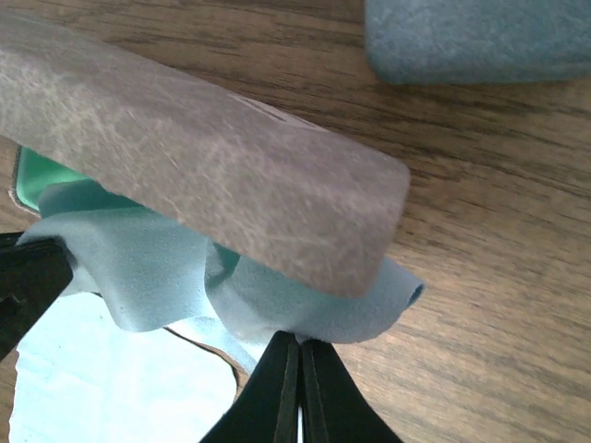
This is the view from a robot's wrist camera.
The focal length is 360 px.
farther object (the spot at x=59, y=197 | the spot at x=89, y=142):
the spot at x=59, y=197
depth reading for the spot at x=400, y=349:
142 mm
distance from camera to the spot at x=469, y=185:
124 mm
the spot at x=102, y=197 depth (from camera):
107 mm
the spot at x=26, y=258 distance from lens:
93 mm
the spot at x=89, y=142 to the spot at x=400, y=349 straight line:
128 mm
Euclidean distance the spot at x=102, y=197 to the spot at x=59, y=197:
13 mm
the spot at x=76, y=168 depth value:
69 mm
